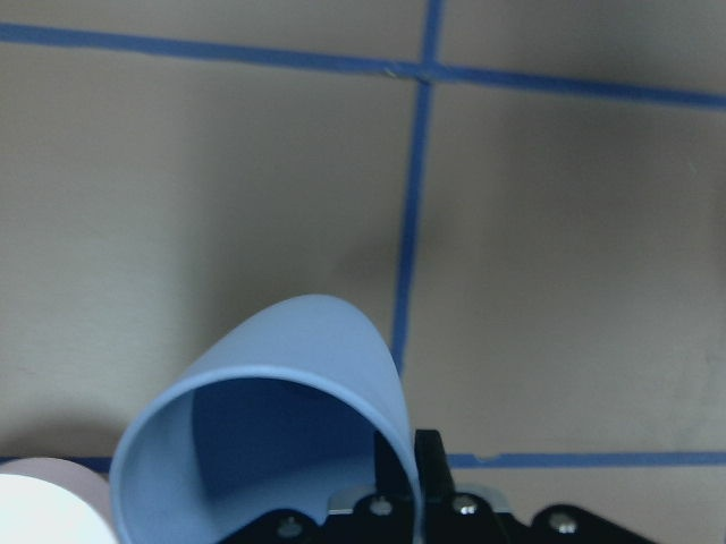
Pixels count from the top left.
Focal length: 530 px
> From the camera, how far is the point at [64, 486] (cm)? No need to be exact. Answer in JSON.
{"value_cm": 27}
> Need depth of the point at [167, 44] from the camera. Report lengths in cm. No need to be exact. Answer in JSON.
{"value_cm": 29}
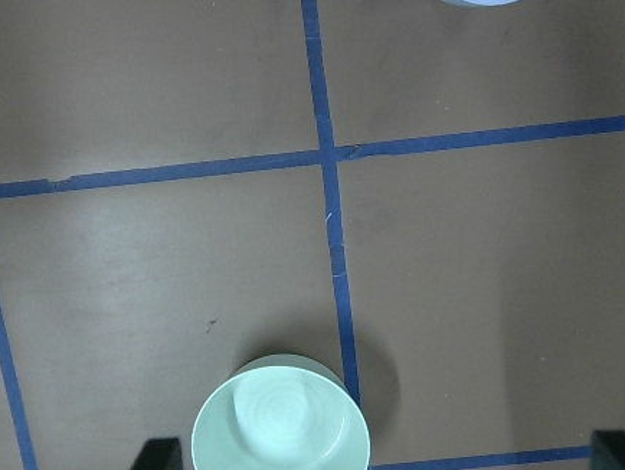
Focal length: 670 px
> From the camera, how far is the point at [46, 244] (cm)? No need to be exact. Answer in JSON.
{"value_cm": 47}
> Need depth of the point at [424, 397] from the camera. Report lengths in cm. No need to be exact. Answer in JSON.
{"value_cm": 49}
